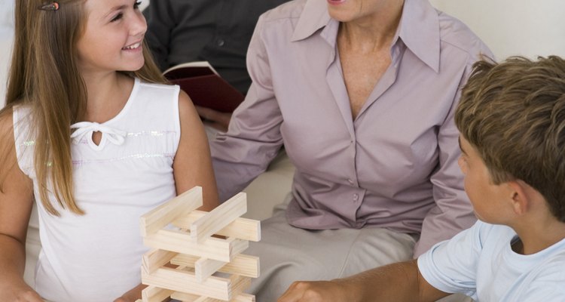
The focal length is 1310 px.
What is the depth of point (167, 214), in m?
1.697
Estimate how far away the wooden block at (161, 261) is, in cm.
169.7
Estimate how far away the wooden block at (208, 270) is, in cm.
166.2
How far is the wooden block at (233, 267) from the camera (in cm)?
172.2
